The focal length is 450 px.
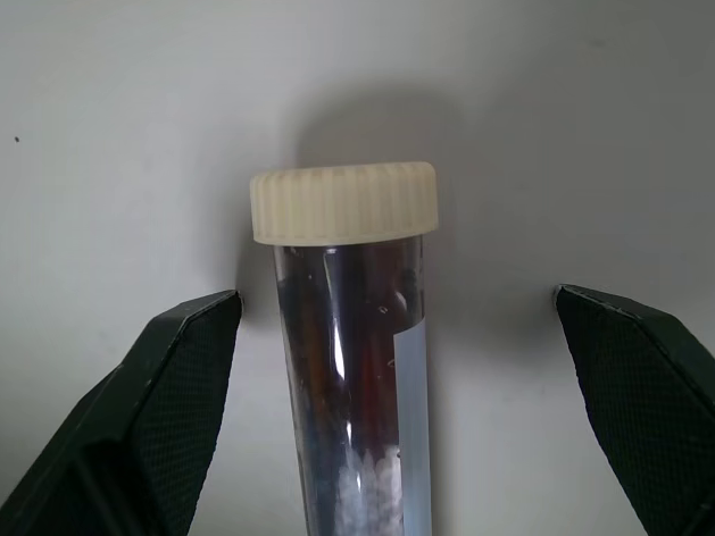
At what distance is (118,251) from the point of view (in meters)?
0.101

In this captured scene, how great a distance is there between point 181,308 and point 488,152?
67 mm

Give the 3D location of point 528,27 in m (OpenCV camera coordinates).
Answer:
(0.032, -0.046, 0.085)

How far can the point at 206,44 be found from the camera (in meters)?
0.089

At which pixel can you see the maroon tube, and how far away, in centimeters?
(352, 379), 8.2 centimeters

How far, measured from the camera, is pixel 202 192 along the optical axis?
9.7cm

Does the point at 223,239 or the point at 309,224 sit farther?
the point at 223,239

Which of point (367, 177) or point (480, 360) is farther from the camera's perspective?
point (480, 360)

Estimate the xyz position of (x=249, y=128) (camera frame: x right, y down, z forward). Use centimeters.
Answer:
(-2.3, -2.9, 9.3)

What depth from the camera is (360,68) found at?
0.088 metres

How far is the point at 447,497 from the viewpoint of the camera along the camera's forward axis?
4.53 inches

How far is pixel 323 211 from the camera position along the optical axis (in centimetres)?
7.3

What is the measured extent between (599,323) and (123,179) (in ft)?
0.331

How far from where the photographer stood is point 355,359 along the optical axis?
0.267 ft

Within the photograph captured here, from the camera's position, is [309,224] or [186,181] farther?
[186,181]

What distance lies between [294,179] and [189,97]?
3.6 centimetres

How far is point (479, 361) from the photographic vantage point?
10.3cm

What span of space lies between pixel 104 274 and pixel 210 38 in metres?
0.057
